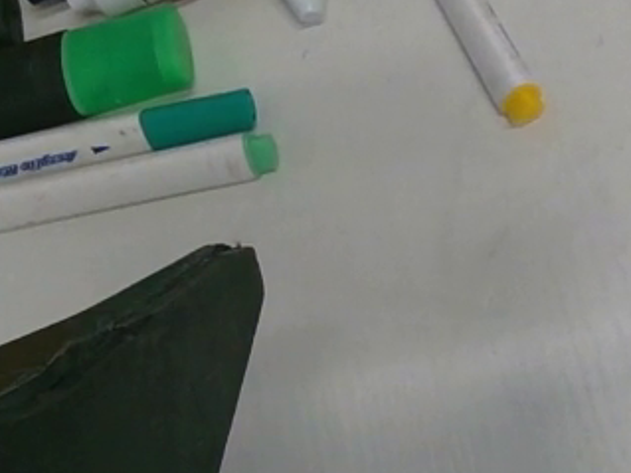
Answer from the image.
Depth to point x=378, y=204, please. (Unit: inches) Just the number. 9.5
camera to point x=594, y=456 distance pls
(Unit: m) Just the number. 0.210
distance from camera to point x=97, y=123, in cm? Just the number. 25.6
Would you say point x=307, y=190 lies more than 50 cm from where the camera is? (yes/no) No
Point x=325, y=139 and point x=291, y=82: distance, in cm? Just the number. 2.2
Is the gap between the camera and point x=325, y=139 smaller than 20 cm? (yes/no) No
